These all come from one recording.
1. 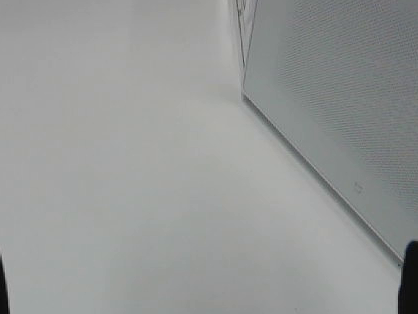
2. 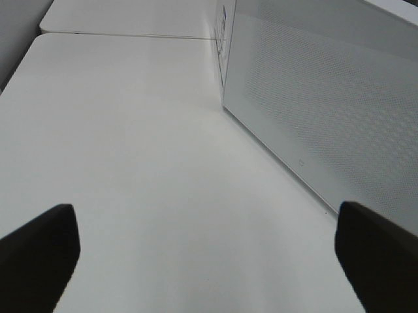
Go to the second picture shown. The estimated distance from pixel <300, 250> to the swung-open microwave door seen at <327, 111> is 161 mm.
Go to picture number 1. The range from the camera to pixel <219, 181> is 461 mm.
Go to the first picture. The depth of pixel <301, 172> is 473 mm.
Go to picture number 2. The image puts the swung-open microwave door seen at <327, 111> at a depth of 352 mm.
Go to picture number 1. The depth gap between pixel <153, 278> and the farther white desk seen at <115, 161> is 80 mm.
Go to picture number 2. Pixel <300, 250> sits 372 mm from the camera.
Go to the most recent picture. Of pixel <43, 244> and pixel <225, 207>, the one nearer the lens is pixel <43, 244>.
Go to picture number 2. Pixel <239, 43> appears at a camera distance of 441 mm.
